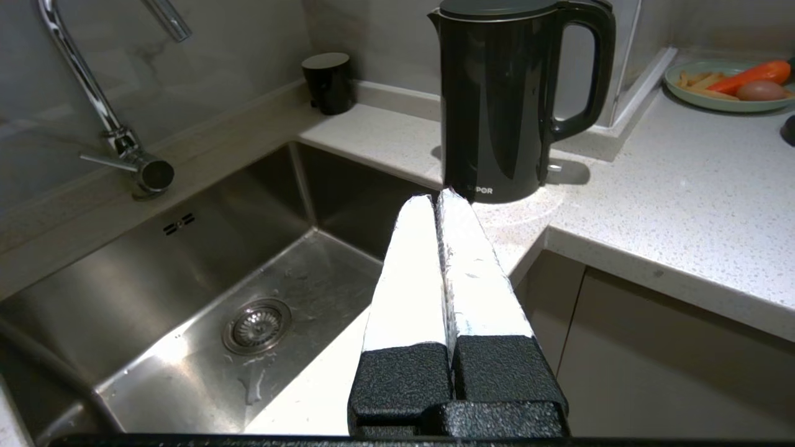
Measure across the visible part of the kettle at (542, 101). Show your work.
Actual size ≈ 18.6 cm
Edges: (441, 101), (604, 101)
Apparent size = 604 − 441 = 163 px
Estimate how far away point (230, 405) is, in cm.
58.3
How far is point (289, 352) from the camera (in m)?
0.644
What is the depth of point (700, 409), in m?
0.527
